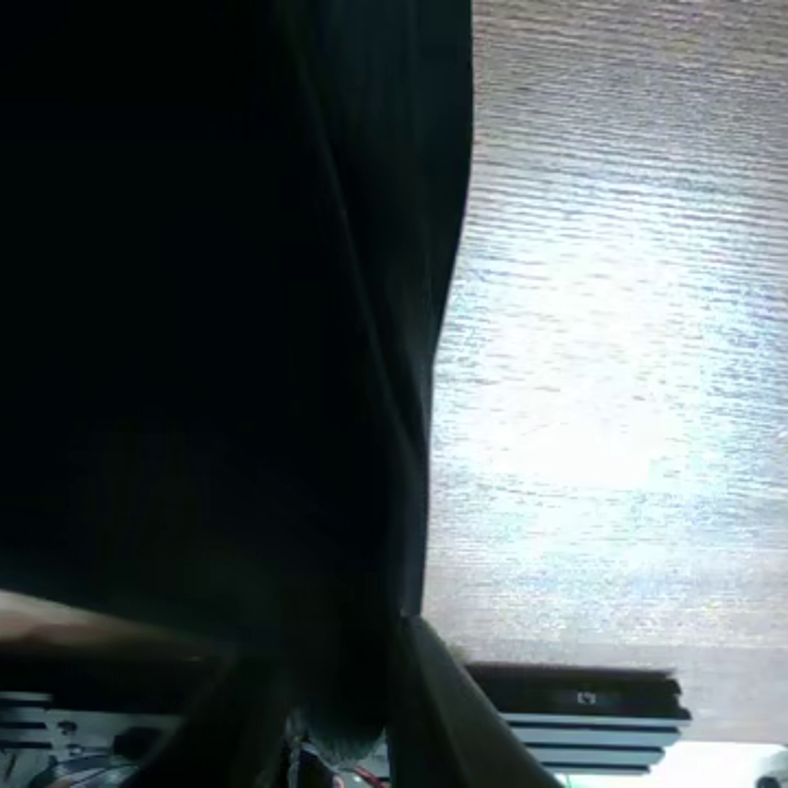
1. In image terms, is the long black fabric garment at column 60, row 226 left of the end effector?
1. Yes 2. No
1
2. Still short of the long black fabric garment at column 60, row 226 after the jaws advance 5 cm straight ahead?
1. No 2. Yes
2
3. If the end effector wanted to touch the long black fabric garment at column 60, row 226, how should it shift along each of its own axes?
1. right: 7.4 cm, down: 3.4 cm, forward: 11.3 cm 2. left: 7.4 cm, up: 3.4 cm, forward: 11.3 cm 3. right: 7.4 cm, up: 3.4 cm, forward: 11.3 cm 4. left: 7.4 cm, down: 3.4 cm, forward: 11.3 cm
2
